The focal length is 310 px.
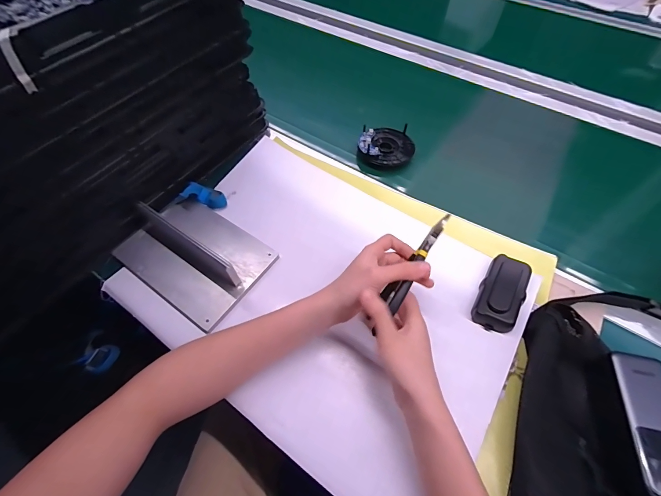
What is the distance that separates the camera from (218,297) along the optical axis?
41.7cm

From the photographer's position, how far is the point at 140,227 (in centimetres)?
48.5

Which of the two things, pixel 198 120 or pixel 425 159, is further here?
pixel 425 159

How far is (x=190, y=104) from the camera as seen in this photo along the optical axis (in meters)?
0.445

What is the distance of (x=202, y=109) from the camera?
0.466 metres

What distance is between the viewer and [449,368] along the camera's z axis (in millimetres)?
383

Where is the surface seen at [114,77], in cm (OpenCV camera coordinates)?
(-24.4, -19.2, 35.4)

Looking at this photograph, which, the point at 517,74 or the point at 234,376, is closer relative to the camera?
the point at 234,376

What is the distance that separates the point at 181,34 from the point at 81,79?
0.435 ft

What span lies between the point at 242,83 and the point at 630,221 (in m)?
0.912

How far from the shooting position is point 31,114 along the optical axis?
0.308 m

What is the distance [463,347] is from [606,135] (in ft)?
2.015

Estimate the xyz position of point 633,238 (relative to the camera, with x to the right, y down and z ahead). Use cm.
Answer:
(72.6, -2.3, 75.0)

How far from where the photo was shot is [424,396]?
284 mm

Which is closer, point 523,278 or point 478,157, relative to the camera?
point 523,278

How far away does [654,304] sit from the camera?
400mm

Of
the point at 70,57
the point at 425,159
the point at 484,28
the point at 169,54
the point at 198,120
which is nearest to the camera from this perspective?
the point at 70,57

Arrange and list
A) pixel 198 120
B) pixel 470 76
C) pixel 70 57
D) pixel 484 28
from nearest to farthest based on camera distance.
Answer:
pixel 70 57 → pixel 198 120 → pixel 470 76 → pixel 484 28

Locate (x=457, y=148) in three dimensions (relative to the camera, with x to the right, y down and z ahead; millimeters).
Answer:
(267, -208, 657)

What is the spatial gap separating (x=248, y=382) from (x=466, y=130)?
0.626 meters

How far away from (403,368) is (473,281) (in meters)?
0.201

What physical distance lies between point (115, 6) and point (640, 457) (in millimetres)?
676

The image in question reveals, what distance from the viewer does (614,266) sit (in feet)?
2.577
